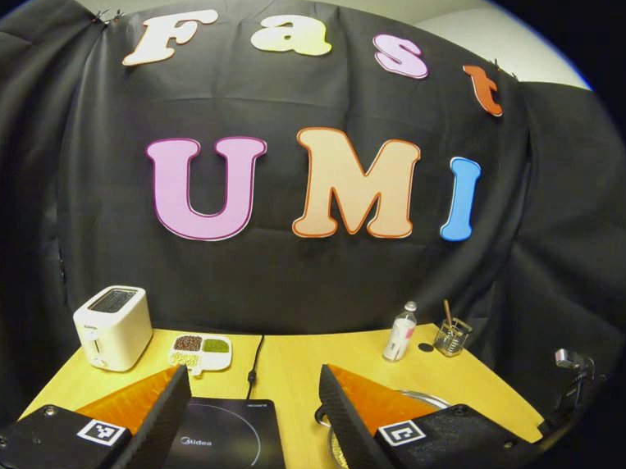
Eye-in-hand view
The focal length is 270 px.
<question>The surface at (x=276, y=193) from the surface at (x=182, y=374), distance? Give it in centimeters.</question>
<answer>53.7 cm.</answer>
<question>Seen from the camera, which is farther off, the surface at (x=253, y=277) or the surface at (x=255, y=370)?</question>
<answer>The surface at (x=253, y=277).</answer>
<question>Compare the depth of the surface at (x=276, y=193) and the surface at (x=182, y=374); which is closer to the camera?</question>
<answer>The surface at (x=182, y=374).</answer>
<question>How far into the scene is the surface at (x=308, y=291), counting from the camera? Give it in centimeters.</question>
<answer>67.3 cm.</answer>
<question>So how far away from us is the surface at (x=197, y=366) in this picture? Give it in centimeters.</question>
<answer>47.2 cm.</answer>
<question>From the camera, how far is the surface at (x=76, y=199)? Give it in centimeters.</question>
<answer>50.2 cm.</answer>
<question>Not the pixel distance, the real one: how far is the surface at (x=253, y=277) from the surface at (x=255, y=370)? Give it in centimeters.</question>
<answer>26.2 cm.</answer>
